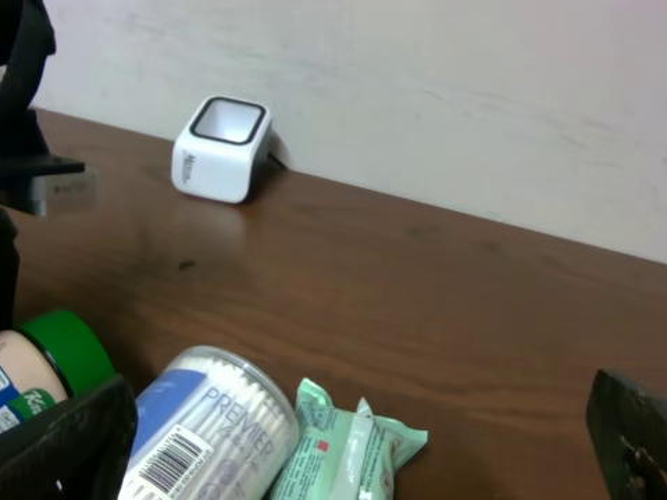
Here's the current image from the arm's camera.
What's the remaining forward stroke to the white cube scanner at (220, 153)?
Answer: Around 41.3 cm.
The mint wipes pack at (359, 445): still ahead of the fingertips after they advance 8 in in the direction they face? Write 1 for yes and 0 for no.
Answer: 0
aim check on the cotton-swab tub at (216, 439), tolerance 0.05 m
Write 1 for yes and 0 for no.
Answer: 0
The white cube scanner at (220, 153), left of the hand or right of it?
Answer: Left.
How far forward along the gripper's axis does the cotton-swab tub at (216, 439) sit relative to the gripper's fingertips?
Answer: Around 6.6 cm.
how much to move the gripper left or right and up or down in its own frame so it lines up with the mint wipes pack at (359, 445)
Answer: Right 0.3 cm, down 12.5 cm.
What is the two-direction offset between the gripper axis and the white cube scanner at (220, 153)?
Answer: Left 14.7 cm, down 3.8 cm.
